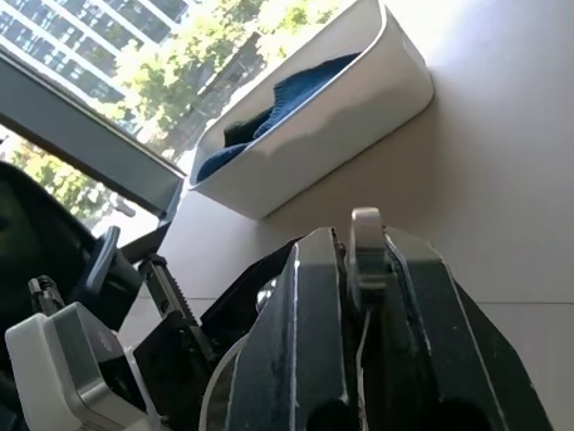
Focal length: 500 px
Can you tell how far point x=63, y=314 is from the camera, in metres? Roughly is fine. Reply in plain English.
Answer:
Measured from the camera, point x=63, y=314 is 0.19 m away.
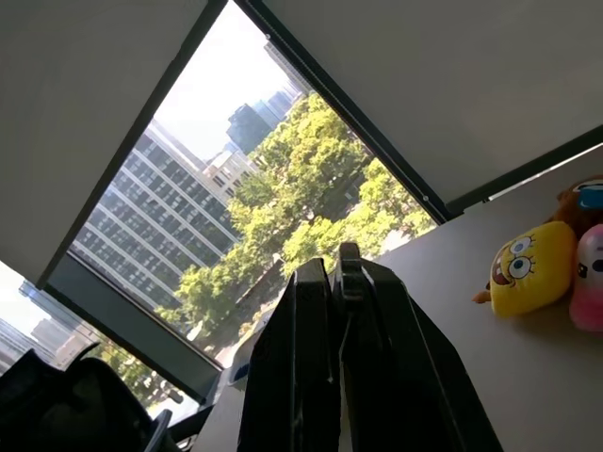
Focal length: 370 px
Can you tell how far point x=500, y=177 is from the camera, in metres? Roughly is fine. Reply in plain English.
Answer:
Measured from the camera, point x=500, y=177 is 0.68 m away.
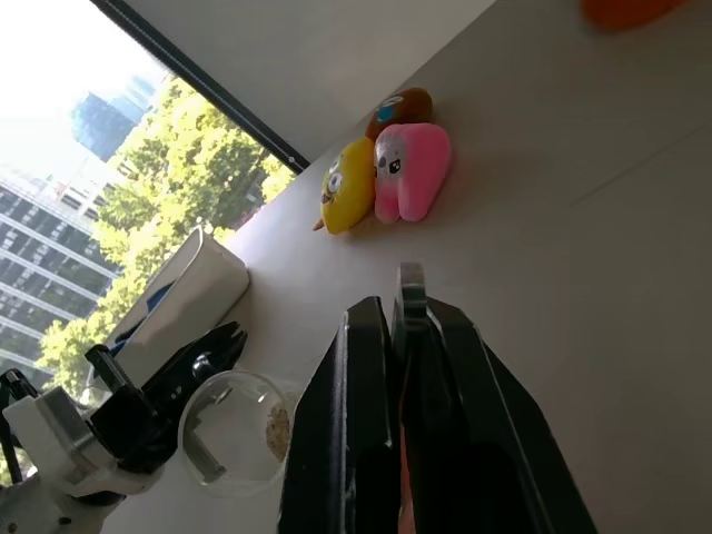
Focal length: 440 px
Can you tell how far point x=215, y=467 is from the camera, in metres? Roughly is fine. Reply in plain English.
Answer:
Measured from the camera, point x=215, y=467 is 0.28 m away.
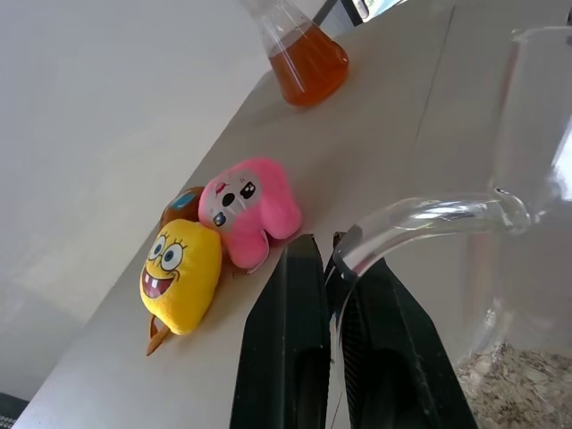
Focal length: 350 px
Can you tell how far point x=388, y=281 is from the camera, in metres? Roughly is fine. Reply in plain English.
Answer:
Measured from the camera, point x=388, y=281 is 0.07 m away.
